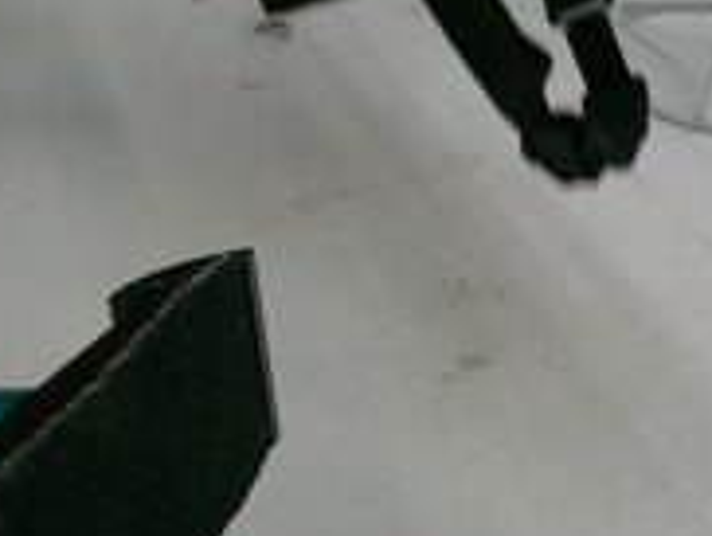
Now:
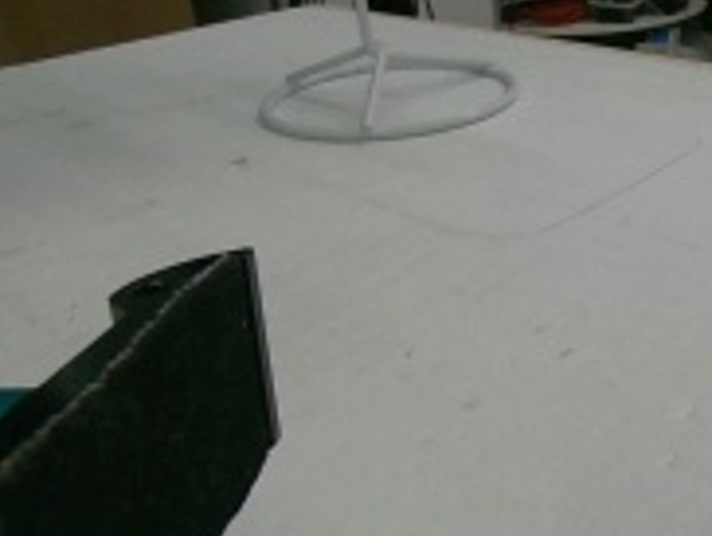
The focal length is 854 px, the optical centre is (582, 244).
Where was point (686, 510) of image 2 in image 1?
out of view
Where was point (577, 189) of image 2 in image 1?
out of view
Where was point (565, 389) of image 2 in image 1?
out of view
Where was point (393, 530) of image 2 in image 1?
out of view
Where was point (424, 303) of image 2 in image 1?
out of view
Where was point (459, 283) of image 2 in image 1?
out of view
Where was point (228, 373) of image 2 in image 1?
on the gripper
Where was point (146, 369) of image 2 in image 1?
on the gripper
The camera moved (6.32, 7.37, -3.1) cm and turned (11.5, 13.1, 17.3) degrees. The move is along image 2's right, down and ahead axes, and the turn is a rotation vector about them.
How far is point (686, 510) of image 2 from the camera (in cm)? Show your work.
In image 1: out of view, so can't triangulate
Estimated depth ~ 18.3 cm
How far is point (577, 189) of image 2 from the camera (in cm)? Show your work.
In image 1: out of view, so can't triangulate
Estimated depth ~ 34.3 cm
